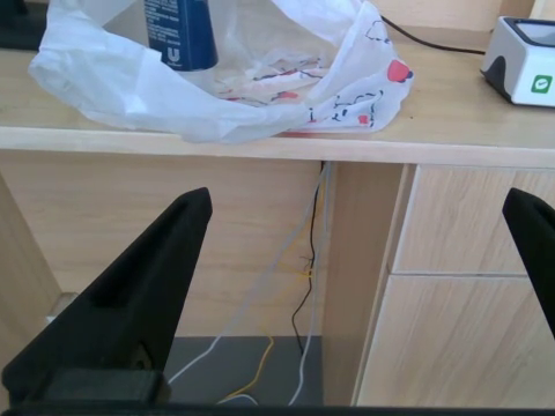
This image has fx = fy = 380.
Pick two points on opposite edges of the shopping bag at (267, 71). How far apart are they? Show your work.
Real size: about 29.2 cm
Edge pixels: (29, 71), (412, 71)
Apparent size = 412 - 29 = 383 px
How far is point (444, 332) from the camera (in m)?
0.469
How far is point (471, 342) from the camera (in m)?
0.485
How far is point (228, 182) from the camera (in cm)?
86.2
